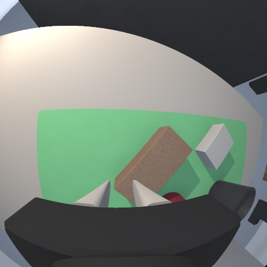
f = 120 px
Input: Report the cup seen at (234, 196)'s offset above or below the gripper's aim line in the gripper's frame. A rough figure will do. Reply in plain English.
Output: Should be 71 mm down.
Input: Report the box seen at (153, 162)'s offset above or below the gripper's aim line in the gripper's frame. A rough figure will do. Reply in plain English.
Output: Should be 10 mm up.
Input: Should the TCP slide left or right to align with the box seen at (153, 162)? Reply in plain English.
Output: Looks like right.
Input: How far ahead of the fingertips is the box seen at (153, 162), measured along the gripper's pointing direction? A rough figure will do. Reply in plain English.
Output: The box seen at (153, 162) is 50 mm ahead.
Input: In the approach direction, what's the distance between the fingertips and the cup seen at (234, 196)? A rough figure will do. Reply in plain English.
Output: The cup seen at (234, 196): 11 mm.
Input: side-to-side offset of the cup seen at (234, 196) from fingertips
A rough figure will do. Reply in plain English.
Output: That's 222 mm to the right.
